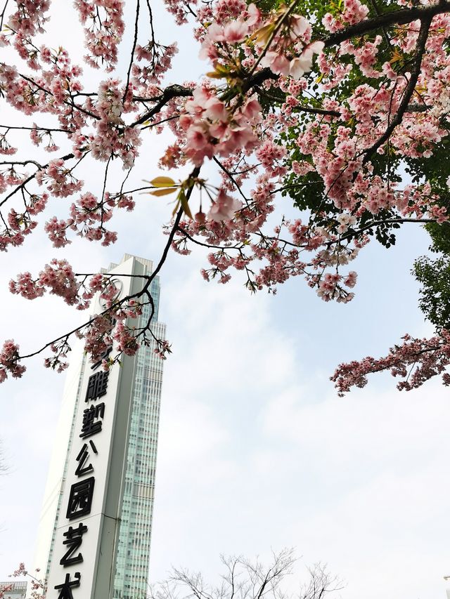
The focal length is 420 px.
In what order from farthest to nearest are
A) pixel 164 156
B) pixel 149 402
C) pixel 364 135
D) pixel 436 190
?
pixel 149 402, pixel 436 190, pixel 364 135, pixel 164 156

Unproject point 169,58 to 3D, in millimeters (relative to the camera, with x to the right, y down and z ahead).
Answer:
(-499, -2155, 3766)

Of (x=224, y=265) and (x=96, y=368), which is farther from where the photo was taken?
(x=96, y=368)

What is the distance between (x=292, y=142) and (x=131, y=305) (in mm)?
4479

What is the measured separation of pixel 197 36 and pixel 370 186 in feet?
10.8

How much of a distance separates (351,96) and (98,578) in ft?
21.8

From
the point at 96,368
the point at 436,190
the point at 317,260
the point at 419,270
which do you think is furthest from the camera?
the point at 419,270

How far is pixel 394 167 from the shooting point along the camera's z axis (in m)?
6.71

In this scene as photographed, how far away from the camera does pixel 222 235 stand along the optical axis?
403 centimetres

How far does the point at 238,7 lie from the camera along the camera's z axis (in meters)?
3.99

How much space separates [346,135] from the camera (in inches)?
153

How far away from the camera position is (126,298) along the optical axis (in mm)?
2918

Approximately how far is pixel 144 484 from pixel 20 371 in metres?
53.9

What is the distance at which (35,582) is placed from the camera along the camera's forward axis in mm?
14789

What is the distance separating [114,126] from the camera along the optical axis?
2.72 m

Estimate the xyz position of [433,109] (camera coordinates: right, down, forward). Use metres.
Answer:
(1.75, -1.59, 3.54)

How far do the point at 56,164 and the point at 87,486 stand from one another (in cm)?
512

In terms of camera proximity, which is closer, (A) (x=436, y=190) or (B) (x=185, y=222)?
(B) (x=185, y=222)

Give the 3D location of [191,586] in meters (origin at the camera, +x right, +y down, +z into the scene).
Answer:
(-0.92, 7.87, 11.56)

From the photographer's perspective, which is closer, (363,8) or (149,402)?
(363,8)

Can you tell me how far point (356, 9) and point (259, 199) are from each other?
1.66m

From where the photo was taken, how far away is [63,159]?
132 inches

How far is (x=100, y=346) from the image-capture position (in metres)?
3.75
